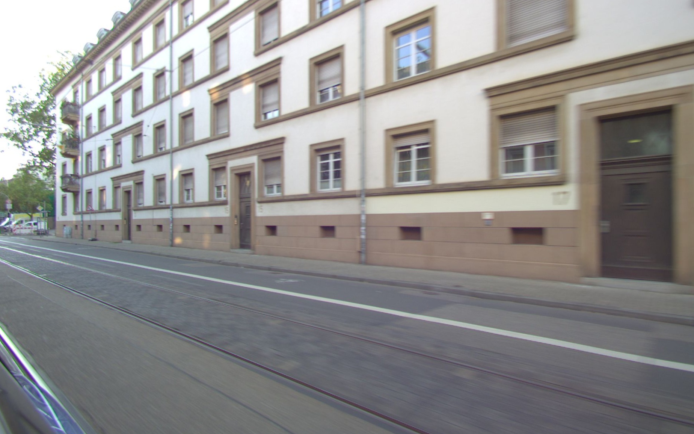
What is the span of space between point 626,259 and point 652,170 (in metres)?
1.88

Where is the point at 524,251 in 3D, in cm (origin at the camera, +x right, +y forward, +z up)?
(434, 921, -82)

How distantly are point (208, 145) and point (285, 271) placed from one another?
10227 mm

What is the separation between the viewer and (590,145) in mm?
8317

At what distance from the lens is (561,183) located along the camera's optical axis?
8667 millimetres

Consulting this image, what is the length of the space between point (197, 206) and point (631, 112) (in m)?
18.3

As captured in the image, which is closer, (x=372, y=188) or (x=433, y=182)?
(x=433, y=182)

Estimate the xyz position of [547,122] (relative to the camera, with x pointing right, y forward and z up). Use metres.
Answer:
(4.84, 9.08, 2.21)

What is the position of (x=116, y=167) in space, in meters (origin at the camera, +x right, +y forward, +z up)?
(-17.15, 27.74, 3.60)

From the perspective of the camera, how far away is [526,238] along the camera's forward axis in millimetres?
9434

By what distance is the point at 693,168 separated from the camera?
723 centimetres

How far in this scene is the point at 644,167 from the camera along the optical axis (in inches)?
312

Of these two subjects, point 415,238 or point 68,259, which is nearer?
point 415,238

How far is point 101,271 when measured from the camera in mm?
11874

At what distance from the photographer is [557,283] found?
8.56 m

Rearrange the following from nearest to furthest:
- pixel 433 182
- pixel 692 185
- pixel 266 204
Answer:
pixel 692 185 < pixel 433 182 < pixel 266 204

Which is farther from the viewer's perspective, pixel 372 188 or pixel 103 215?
pixel 103 215

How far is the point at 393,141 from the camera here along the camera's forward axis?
11.9 m

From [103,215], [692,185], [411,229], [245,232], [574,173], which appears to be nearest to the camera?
[692,185]

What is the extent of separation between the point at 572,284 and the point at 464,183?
11.3 ft

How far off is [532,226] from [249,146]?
1195 cm

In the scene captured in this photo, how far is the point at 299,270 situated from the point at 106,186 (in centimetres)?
2518

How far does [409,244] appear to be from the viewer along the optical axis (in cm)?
1134
